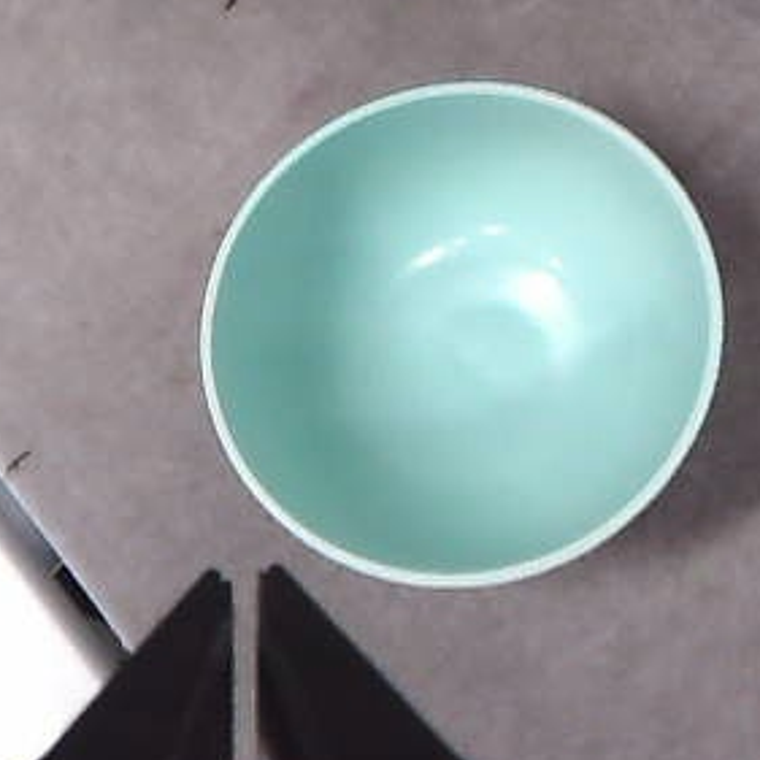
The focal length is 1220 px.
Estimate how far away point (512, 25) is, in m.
0.355
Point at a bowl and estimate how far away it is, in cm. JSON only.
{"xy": [461, 331], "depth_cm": 32.7}
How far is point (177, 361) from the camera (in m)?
0.362
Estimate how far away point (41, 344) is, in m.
0.377
